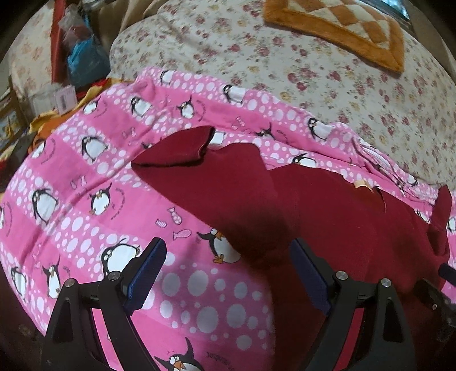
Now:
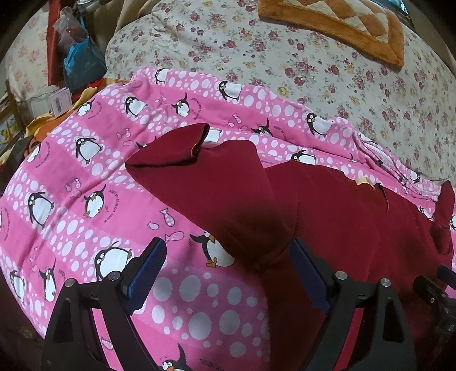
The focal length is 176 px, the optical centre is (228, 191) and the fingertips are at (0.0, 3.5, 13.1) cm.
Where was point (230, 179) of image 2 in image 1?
[236, 180]
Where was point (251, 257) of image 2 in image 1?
[256, 254]
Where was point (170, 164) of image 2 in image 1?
[176, 164]
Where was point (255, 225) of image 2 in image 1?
[259, 224]
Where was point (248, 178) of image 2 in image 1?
[253, 179]
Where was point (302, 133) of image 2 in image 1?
[304, 137]
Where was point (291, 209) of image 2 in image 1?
[293, 210]
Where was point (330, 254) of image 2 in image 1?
[330, 254]
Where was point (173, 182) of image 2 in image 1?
[180, 182]
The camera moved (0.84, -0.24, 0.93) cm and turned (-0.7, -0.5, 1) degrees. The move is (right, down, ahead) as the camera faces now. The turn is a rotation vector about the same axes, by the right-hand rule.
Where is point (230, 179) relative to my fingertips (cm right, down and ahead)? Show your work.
Same point in image 1: (236, 180)
Lens distortion: small
With the camera's turn undone = (236, 180) rotated by (0.7, 0.5, -1) degrees = (237, 178)
Disparity in x = 237 - 230 = 7 px, too small to triangulate
Depth ≈ 18.9 cm
Right of the camera = (x - centre x) × depth / focal length = (230 - 228) × 18.9 / 176 = 0.2 cm
Down from the camera = (y - centre y) × depth / focal length = (179 - 191) × 18.9 / 176 = -1.3 cm
Offset = (right, down, depth) - fingertips = (0.2, -1.3, 18.9) - (0.0, 3.5, 13.1) = (0.2, -4.8, 5.8) cm
Between the fingers? no
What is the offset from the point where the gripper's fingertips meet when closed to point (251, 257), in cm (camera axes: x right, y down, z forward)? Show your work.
Same point in image 1: (256, 254)
Lens distortion: small
With the camera's turn undone = (256, 254) rotated by (0.7, 0.5, -1) degrees = (259, 251)
Disparity in x = 259 - 251 = 8 px, too small to triangulate
Depth ≈ 14.4 cm
Right of the camera ≈ 2.1 cm
Down from the camera ≈ 5.7 cm
Offset = (right, down, depth) - fingertips = (2.1, 5.7, 14.4) - (0.0, 3.5, 13.1) = (2.1, 2.2, 1.3) cm
Between the fingers? no
